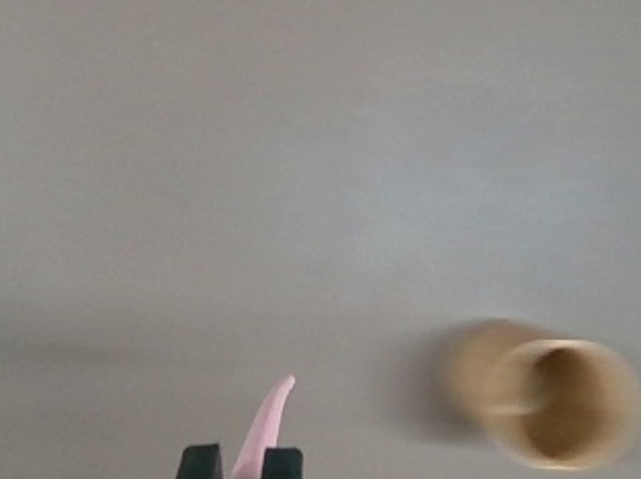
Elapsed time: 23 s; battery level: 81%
Operator: What is the Euclidean distance between the orange-brown cup at <551, 402> and the spot at pixel <103, 142>?
Robot: ~37.8 centimetres
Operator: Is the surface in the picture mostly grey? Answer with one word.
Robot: Yes
Operator: Distance of the spot at pixel <308, 11> from the lens?
Robot: ~59.1 centimetres
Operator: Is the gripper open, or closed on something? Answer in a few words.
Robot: Closed on something pink
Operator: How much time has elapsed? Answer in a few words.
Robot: 23 s
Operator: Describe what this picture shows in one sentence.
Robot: A gripper with dark fingertips holds a curved, pointed pink object over a plain grey surface, with a blurry tan cup at the lower right.
